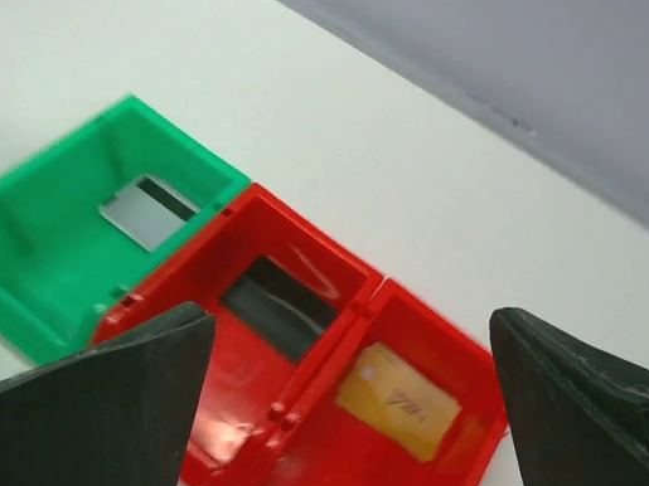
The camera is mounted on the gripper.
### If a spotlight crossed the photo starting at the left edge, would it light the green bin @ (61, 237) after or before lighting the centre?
Before

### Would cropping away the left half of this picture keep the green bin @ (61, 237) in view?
No

